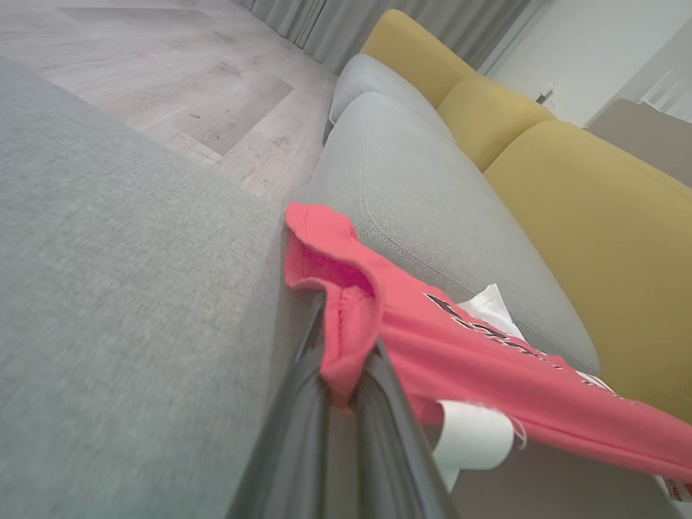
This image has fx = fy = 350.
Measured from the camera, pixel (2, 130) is 17.5 centimeters away.
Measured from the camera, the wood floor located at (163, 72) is 120.5 centimeters away.
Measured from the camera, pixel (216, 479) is 11.2 centimeters away.
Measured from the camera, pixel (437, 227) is 53.6 centimeters away.
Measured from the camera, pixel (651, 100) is 146.8 centimeters away.
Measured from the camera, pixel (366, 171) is 60.4 centimeters away.
